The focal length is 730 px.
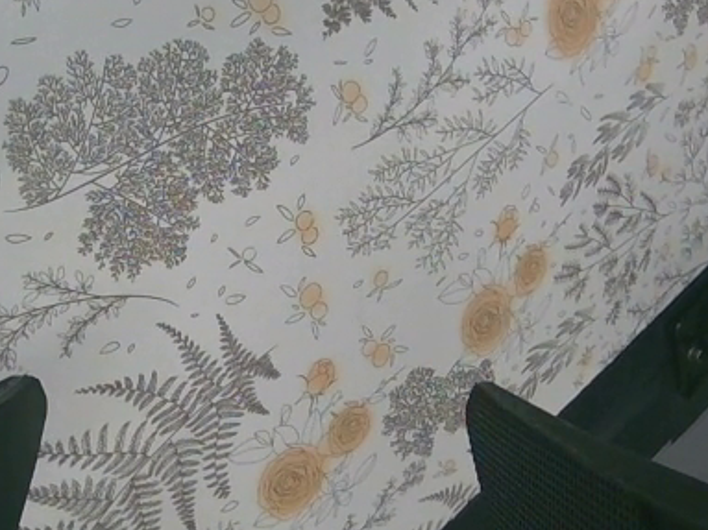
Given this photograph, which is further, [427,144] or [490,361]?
[490,361]

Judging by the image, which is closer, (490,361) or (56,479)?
(56,479)

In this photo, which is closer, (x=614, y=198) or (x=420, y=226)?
(x=420, y=226)

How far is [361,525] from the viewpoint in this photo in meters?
0.404

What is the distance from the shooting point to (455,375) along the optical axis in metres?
0.422

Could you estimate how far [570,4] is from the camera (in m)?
0.409

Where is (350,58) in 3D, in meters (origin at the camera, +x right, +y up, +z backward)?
(-0.002, 0.091, -0.328)

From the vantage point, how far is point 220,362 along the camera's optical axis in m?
0.320

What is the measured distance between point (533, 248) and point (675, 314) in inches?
7.17

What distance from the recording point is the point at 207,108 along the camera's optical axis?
290 mm

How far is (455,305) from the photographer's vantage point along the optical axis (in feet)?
1.340

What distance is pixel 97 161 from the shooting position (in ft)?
0.871

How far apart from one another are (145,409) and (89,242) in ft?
0.257

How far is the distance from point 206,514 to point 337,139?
186 mm

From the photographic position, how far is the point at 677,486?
0.094 metres

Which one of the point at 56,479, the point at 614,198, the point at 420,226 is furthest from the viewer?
the point at 614,198

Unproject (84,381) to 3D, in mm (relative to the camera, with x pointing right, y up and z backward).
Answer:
(-109, -47, -281)

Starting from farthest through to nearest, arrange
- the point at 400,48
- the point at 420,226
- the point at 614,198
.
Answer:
1. the point at 614,198
2. the point at 420,226
3. the point at 400,48

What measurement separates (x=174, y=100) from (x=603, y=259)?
311 mm

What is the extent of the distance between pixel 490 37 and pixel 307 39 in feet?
0.362

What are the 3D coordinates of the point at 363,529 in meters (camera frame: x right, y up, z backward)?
(0.005, -0.149, -0.406)

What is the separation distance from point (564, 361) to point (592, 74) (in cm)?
17.7

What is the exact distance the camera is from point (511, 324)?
44.3 centimetres
